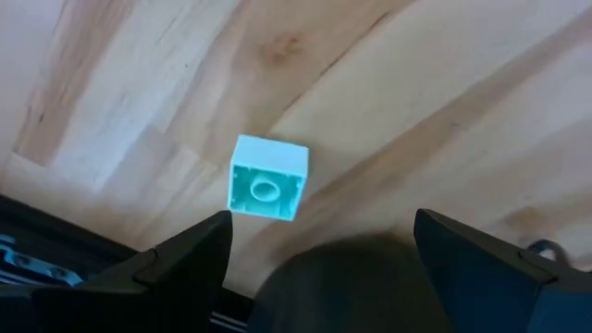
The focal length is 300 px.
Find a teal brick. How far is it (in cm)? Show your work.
Position in the image: (269, 176)
Endpoints: (229, 171), (305, 185)
Size in the image = sqrt((305 - 229)^2 + (185 - 171)^2) = 77 px
Real size ≈ 3.2 cm
Distance from the camera = focal length * real size / size in the image = 300 * 3.2 / 77 = 12.5 cm
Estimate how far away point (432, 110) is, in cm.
12.7
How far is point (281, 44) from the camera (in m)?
0.112
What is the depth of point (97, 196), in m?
0.176
